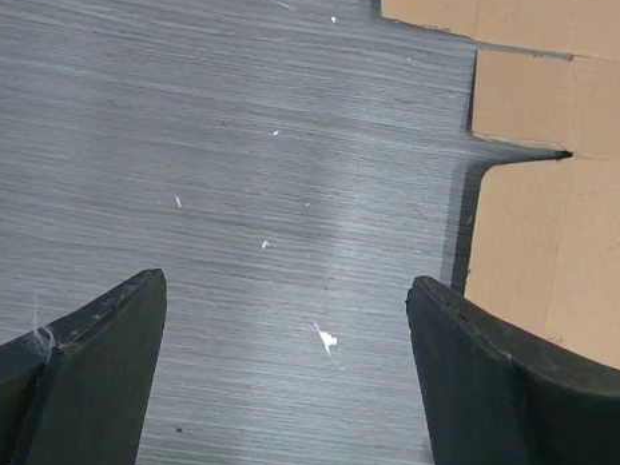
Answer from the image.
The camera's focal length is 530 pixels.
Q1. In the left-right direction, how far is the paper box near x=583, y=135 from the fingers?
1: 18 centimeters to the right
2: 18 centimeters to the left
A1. 1

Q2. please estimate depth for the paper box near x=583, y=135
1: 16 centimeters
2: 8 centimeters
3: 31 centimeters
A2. 3

